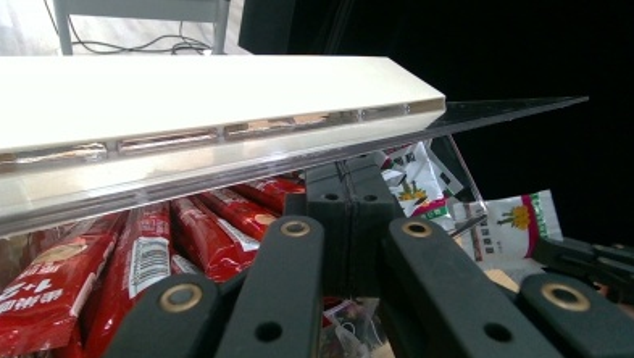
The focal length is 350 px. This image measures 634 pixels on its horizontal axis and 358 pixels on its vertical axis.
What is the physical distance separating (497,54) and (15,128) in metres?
1.231

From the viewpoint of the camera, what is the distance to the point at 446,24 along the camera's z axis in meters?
1.208

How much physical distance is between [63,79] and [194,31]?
247.1 cm

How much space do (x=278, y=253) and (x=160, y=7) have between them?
1.987 m

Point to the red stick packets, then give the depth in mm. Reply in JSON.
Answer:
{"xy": [141, 252], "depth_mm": 115}

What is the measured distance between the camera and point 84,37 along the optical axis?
6.188ft

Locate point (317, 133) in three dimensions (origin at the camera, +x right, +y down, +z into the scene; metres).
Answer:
(0.000, -0.023, 0.173)

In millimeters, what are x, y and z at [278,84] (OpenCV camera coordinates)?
(-22, -53, 198)

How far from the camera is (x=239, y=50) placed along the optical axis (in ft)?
7.935

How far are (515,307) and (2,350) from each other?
10.5 centimetres

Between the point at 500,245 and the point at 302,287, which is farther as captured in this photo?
the point at 500,245

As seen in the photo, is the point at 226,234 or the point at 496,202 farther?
the point at 496,202

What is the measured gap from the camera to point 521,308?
59 mm

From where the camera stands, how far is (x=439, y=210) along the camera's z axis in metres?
0.239

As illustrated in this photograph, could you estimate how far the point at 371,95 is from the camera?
0.223 meters

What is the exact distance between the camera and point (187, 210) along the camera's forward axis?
15.5cm

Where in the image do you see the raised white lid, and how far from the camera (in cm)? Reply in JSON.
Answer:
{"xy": [213, 92], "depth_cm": 17.2}

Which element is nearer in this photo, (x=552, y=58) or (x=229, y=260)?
(x=229, y=260)

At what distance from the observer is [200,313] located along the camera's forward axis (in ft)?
0.180
